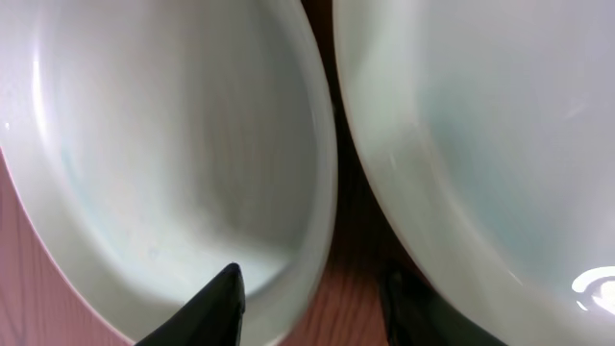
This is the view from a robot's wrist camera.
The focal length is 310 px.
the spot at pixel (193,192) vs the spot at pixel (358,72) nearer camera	The spot at pixel (358,72)
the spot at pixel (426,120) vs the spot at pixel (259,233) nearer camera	The spot at pixel (426,120)
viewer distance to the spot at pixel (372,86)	4 in
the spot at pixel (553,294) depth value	3 in
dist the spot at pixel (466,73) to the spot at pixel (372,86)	1 in
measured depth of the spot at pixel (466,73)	3 in
